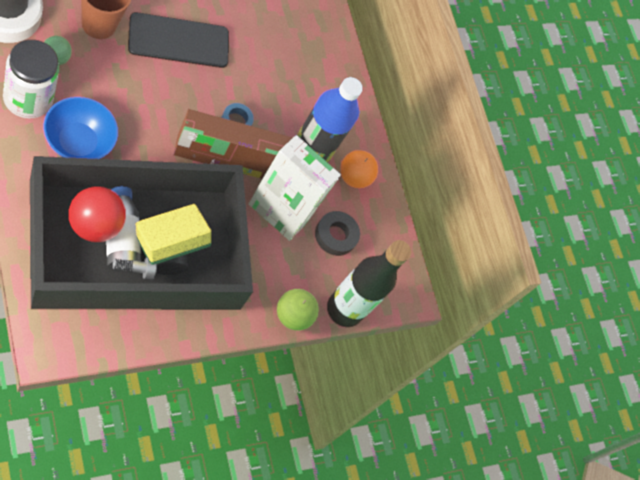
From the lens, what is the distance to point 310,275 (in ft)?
5.613

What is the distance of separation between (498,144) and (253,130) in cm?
150.9

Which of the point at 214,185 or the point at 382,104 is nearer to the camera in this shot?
the point at 214,185

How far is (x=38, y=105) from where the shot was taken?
64.48 inches

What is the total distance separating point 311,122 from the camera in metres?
1.690

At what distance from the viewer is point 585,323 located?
2.926 metres

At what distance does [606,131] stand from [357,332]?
1747mm

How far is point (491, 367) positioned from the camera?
2.790 m

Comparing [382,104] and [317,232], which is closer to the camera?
[317,232]

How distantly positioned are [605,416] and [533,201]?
60.0 cm

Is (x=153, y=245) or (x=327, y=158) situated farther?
(x=327, y=158)

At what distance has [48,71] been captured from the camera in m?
1.585

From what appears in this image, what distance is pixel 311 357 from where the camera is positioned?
99.22 inches

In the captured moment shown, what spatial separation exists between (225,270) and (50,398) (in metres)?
0.930

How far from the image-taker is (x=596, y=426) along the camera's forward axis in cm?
281.5

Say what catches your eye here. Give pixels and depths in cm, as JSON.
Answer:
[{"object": "jar", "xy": [30, 78], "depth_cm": 157.3}, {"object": "box", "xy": [293, 187], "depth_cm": 161.2}]

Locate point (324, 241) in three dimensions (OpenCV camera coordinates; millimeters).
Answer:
(7, 2, 1719)

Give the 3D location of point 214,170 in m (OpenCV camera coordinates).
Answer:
(-0.154, -0.102, 1.646)
